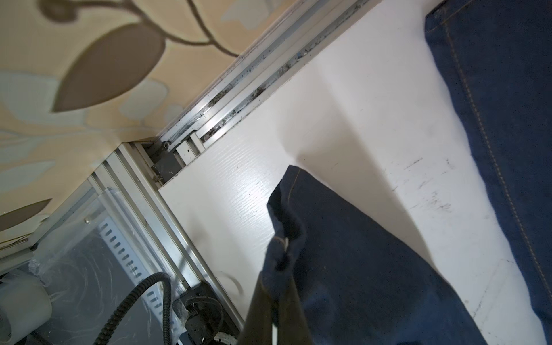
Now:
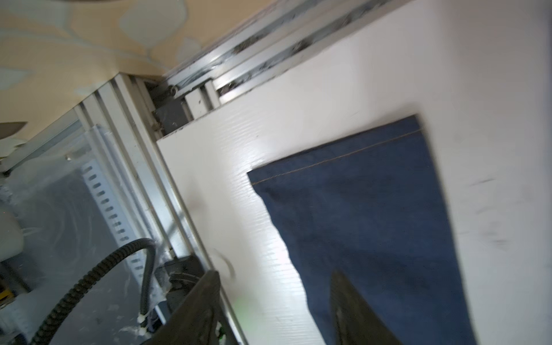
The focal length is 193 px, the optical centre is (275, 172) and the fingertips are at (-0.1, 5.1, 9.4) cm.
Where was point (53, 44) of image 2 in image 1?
[74, 137]
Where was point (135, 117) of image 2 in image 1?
[138, 174]
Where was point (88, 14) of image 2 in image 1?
[98, 111]
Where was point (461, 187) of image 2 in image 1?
[400, 171]
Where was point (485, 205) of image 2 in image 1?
[423, 180]
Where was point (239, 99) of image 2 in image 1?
[218, 141]
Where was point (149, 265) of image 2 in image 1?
[167, 300]
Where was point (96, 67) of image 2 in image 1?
[103, 144]
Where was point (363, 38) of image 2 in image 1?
[301, 77]
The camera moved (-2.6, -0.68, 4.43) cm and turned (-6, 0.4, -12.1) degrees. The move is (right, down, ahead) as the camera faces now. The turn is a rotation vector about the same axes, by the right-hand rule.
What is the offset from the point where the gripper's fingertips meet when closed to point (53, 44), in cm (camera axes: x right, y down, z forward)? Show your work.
Match in image 1: (74, 137)
Lens distortion: small, but non-square pixels can throw off triangulation
Depth by eye ~ 15.1 cm
Right of the camera ~ -17.4 cm
Down from the camera ~ -9.4 cm
Offset = (right, down, depth) - fingertips = (-17.4, -9.4, 15.1) - (-0.1, 5.1, 9.4) = (-17.3, -14.5, 5.7) cm
Between the fingers? no
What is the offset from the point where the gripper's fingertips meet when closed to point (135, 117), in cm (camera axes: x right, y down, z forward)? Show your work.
Match in image 1: (138, 174)
Lens distortion: small
Corrected for the turn = (138, 174) rotated by (6, -0.4, 12.1) degrees = (139, 124)
Parallax in y = 124 - 117 = 7 px, too small to triangulate
Depth by eye ~ 22.6 cm
Right of the camera ~ -16.5 cm
Down from the camera ~ -6.0 cm
Offset = (right, down, depth) - fingertips = (-16.5, -6.0, 22.6) - (-0.1, 5.1, 9.4) = (-16.4, -11.1, 13.2) cm
Between the fingers? no
